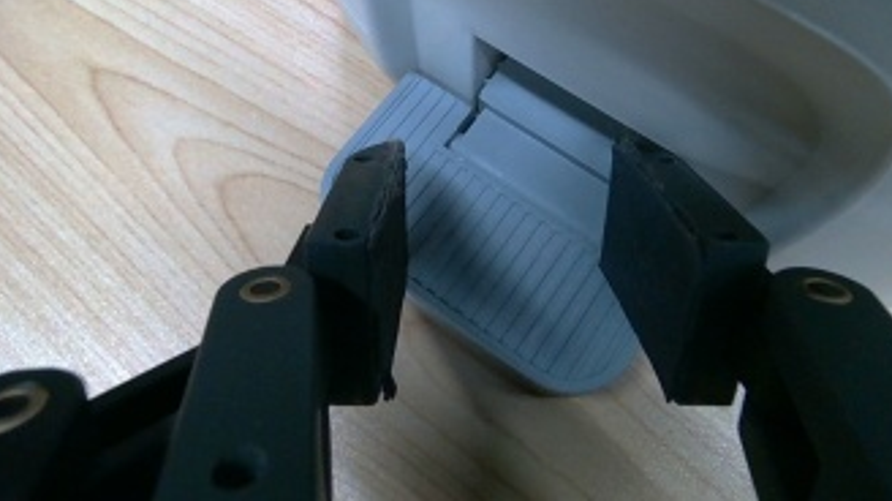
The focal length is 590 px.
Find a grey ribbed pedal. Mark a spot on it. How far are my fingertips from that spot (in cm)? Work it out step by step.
Where the fingertips would meet: pixel (505, 208), depth ≈ 11.2 cm
Grey ribbed pedal: pixel (504, 279), depth ≈ 11.2 cm
Ahead = object depth − fingertip depth = 11.2 − 11.2 = 0.0 cm
Right of the fingertips ≈ 0.0 cm
Down from the fingertips ≈ 1.3 cm
Distance = √(ahead² + right² + down²) = √(0.0² + 0.0² + 1.3²) = 1.3 cm
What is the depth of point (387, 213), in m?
0.080
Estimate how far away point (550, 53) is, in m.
0.091
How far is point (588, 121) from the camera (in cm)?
10.3
